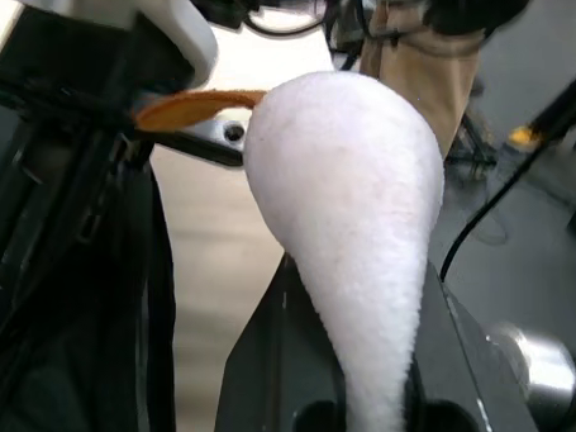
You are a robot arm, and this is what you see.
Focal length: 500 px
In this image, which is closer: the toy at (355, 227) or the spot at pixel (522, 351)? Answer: The toy at (355, 227).
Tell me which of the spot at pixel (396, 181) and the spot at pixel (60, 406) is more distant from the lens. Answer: The spot at pixel (60, 406).
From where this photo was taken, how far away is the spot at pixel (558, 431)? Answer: 34.0 centimetres.
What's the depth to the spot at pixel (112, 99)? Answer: 13.9 centimetres.
